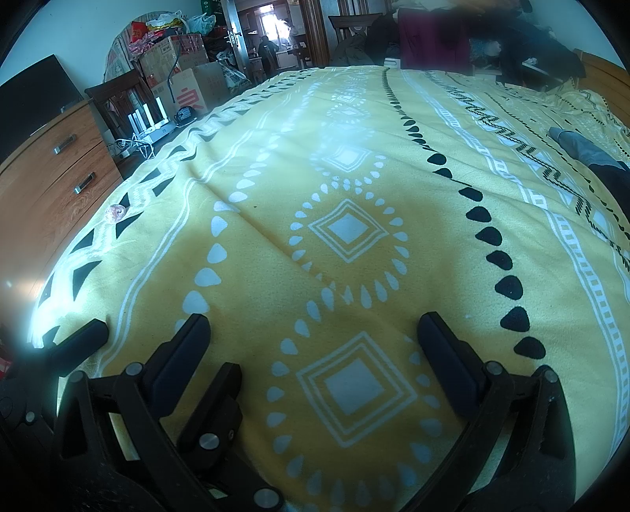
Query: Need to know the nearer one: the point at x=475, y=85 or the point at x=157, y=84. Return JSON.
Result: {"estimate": "point at x=475, y=85"}
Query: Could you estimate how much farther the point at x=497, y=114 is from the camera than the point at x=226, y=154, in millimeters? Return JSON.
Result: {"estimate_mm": 84}
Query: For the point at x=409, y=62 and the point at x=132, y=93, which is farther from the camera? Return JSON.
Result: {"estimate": "point at x=132, y=93"}
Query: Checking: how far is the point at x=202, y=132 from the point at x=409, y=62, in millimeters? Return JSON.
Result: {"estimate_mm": 1456}
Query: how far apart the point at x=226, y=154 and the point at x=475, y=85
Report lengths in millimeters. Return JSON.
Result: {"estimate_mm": 991}
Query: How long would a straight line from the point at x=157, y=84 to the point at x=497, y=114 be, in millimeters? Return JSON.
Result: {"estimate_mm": 3222}
